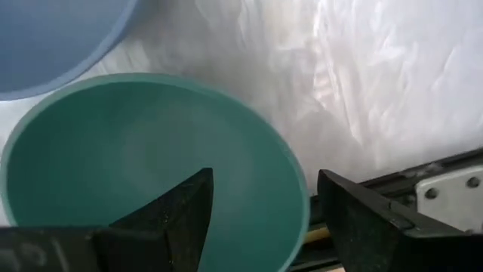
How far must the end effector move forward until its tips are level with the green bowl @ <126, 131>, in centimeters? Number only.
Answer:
5.8
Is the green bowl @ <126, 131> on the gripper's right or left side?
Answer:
left
